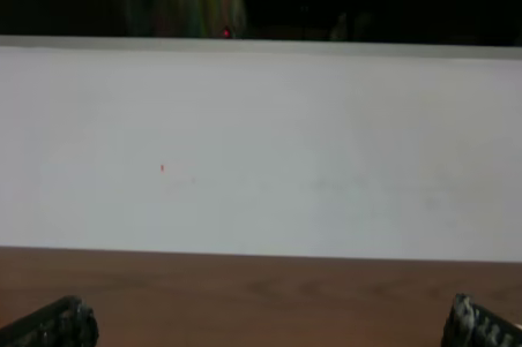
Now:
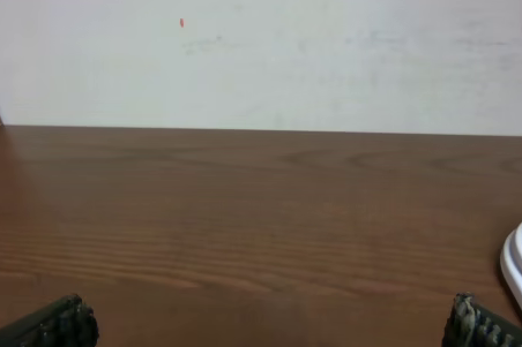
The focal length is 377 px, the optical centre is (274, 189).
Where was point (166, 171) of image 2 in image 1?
[141, 300]
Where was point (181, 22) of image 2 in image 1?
[162, 167]
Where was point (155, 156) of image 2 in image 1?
[131, 283]
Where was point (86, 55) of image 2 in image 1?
[74, 190]
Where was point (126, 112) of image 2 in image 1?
[106, 237]
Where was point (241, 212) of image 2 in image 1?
[207, 345]
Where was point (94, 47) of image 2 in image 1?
[82, 184]
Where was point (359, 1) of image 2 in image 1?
[308, 157]
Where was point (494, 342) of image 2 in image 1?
on the gripper
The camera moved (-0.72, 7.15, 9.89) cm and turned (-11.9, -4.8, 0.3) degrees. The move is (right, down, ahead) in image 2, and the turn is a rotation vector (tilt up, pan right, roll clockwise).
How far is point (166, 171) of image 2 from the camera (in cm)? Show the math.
In image 1: (141, 300)
Lens distortion: small
Without the rotation = (141, 300) rotated by (11.9, 4.8, -0.3) degrees = (180, 218)
Shift in y = 218 - 171 = 47 px
Pixels from centre = 218 - 189 = 29 px
Depth = (focal length * move down - pixels from centre * move ahead) / shift = (377 * 7.15 - 29 * 9.89) / 47 = (2695.55 - 286.81) / 47 = 2408.74 / 47 = 51.2 cm
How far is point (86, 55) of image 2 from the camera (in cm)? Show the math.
In image 1: (74, 190)
Lens distortion: small
Without the rotation = (74, 190) rotated by (11.9, 4.8, -0.3) degrees = (109, 113)
Shift in y = 113 - 55 = 58 px
Pixels from centre = 113 - 189 = -76 px
Depth = (focal length * move down - pixels from centre * move ahead) / shift = (377 * 7.15 - (-76) * 9.89) / 58 = (2695.55 - (-751.64)) / 58 = 3447.19 / 58 = 59.4 cm
